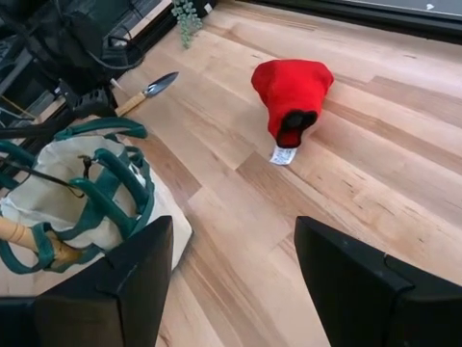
claw alignment to the red glove: 85 mm to the right; 28 mm up
gripper advance to level with the red glove: 278 mm
